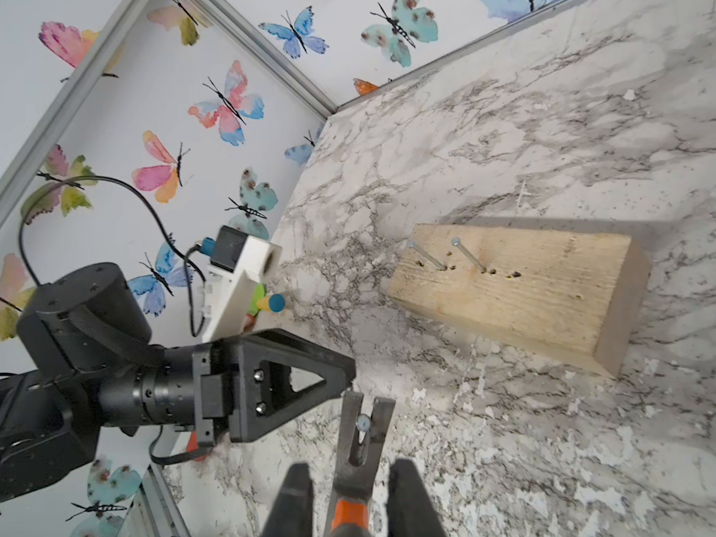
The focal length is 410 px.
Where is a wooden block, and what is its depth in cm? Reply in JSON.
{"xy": [554, 300], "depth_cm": 27.8}
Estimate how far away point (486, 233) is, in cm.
35.0
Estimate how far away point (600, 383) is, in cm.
27.2
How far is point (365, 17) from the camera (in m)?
0.67
